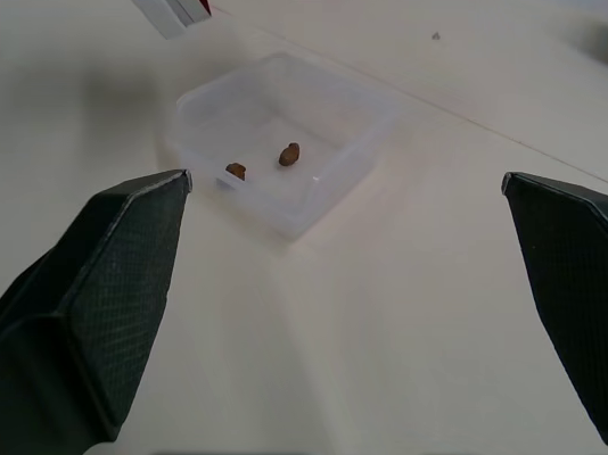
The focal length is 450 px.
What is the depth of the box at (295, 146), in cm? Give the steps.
Real span ≈ 14.7 cm
Edges: (182, 97), (364, 176)
Span in the image = sqrt((364 - 182)^2 + (176 - 97)^2) = 198 px
Depth = focal length * real span / span in the image = 450 * 14.7 / 198 = 33.4 cm
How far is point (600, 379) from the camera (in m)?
0.067
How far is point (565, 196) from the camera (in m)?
0.079
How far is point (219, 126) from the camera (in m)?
0.333
